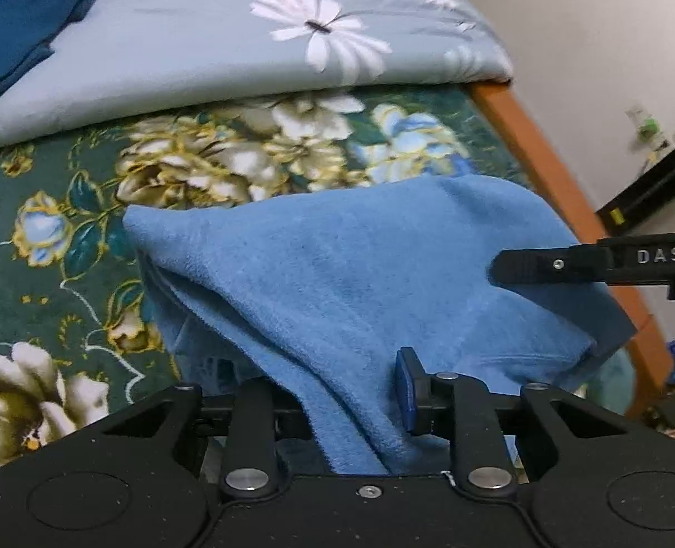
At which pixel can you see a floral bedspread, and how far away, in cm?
(x=59, y=199), 36.1cm
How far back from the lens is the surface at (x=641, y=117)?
Approximately 119.2cm.
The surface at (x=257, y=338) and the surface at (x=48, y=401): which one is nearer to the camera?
The surface at (x=257, y=338).
